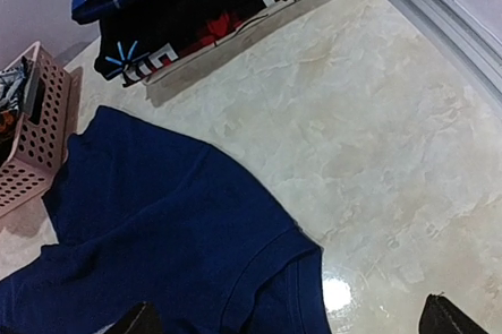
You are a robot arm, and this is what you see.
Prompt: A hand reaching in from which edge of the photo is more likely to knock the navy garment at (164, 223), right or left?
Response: Left

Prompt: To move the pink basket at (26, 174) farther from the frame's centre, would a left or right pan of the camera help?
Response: Right

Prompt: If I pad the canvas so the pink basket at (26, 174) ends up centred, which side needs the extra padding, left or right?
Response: Left

